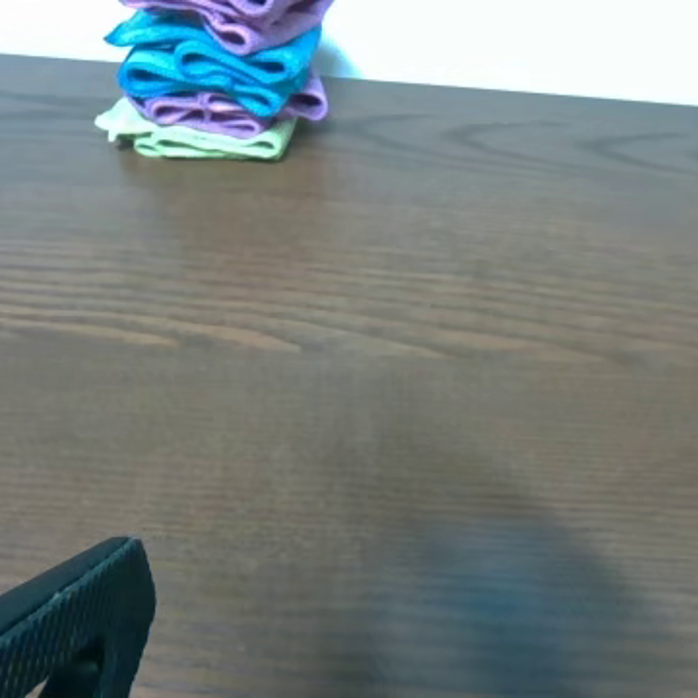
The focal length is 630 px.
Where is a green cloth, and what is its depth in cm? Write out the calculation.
Location: (161, 142)
Opposite edges: (95, 122), (286, 145)
Size in pixels = √((286 - 95)² + (145 - 122)²) = 192 px
Actual size ≈ 13.8 cm
Depth = focal length · actual size / size in pixels = 630 · 13.8 / 192 = 45.3 cm
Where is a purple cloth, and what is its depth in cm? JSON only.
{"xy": [247, 31], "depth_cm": 37.9}
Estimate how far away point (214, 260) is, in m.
0.362
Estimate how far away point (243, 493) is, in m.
0.257
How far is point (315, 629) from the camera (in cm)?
22.1
